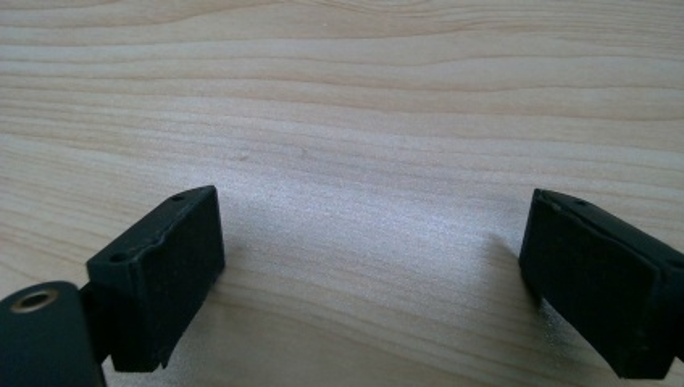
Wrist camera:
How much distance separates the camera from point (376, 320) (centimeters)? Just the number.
9.2

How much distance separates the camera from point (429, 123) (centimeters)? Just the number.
12.1

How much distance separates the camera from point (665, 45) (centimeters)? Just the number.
13.8

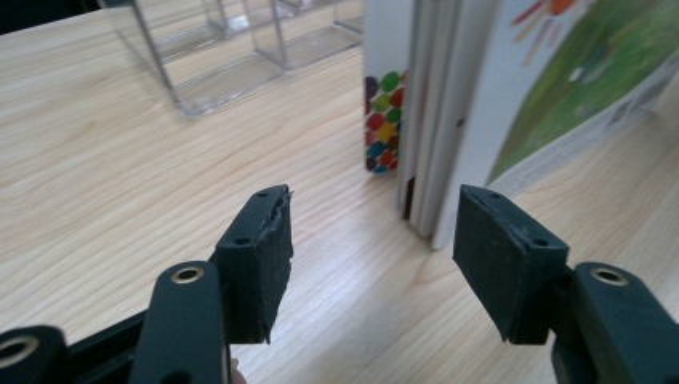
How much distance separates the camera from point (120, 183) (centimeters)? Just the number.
19.3

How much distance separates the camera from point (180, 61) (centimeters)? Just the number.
29.0

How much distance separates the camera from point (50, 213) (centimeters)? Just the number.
18.1

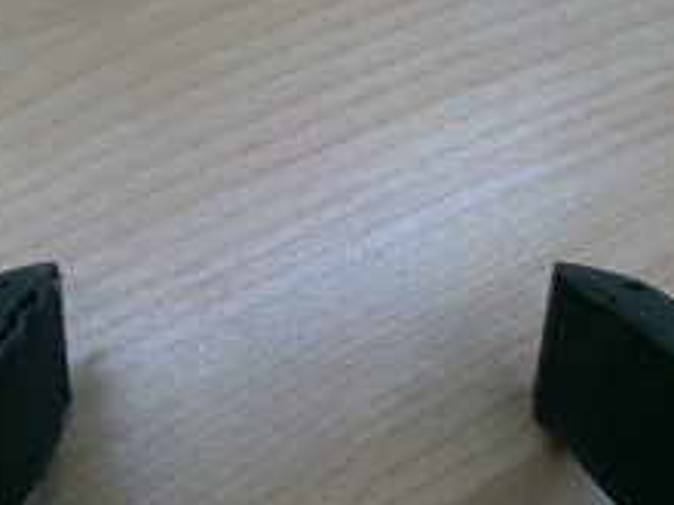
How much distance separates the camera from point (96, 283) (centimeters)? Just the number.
10.9

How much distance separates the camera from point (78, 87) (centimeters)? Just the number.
13.0

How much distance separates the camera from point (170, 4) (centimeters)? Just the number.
14.5

